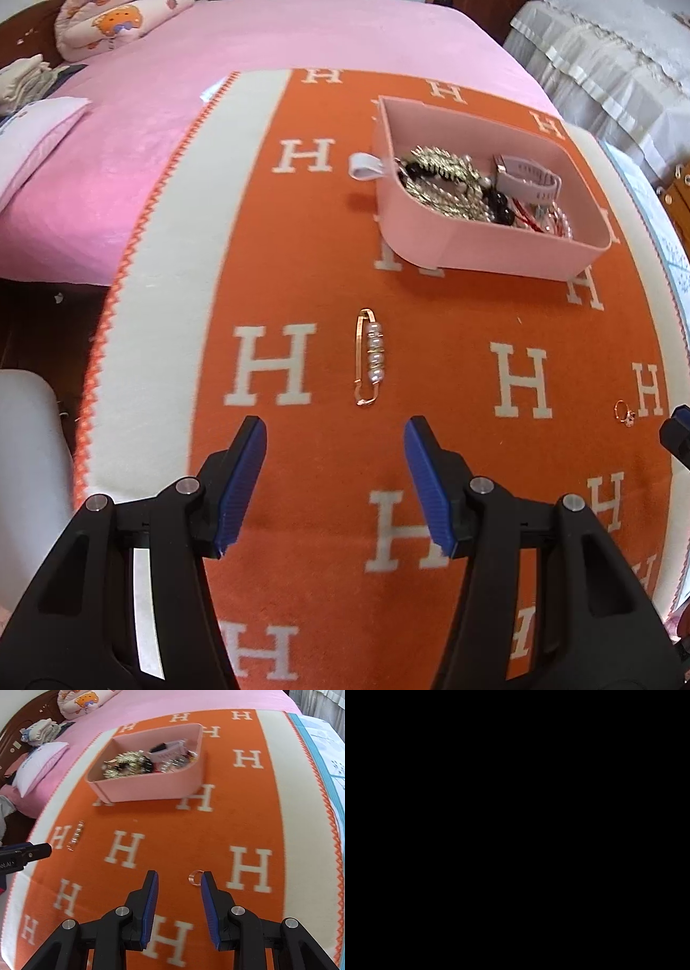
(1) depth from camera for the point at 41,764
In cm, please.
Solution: about 72.5 cm
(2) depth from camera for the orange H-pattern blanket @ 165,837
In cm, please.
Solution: about 21.0 cm
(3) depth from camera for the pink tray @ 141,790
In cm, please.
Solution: about 23.4 cm
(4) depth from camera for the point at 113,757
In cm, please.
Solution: about 31.0 cm
